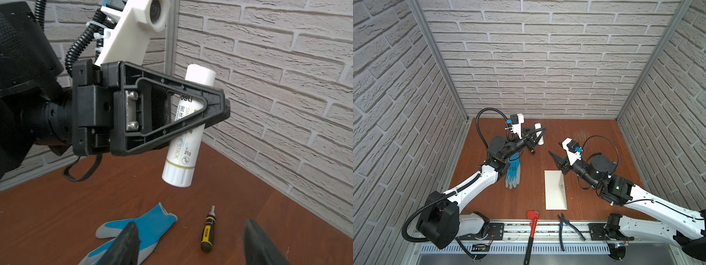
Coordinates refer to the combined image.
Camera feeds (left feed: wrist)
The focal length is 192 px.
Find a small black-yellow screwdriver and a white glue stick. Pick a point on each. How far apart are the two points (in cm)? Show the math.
Small black-yellow screwdriver: pixel (208, 233), depth ≈ 45.0 cm
White glue stick: pixel (180, 159), depth ≈ 14.8 cm
Difference in the image plane ≈ 22.4 cm
Depth difference = 45.0 − 14.8 = 30.2 cm
Straight-line distance = √(difference in the image plane² + depth difference²) = √(22.4² + 30.2²) = 37.6 cm
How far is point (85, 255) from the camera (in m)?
0.407
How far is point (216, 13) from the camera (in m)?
0.667
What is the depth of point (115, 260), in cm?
6.9
